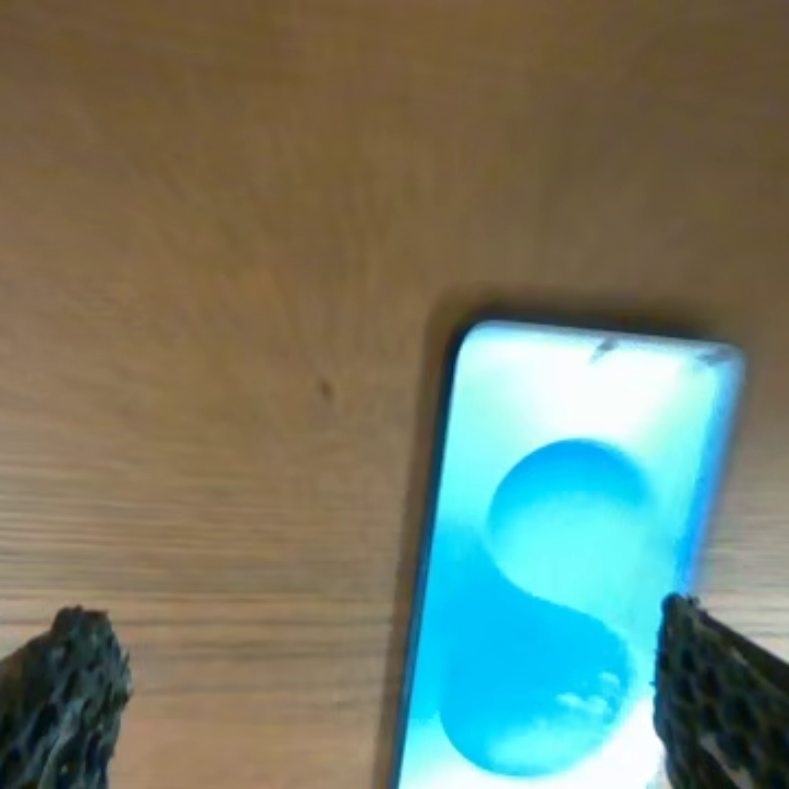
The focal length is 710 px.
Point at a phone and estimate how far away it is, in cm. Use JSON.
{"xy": [584, 417], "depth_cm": 18.2}
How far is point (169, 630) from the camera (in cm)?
19.2
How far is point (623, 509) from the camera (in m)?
0.189
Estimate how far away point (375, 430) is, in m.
0.185
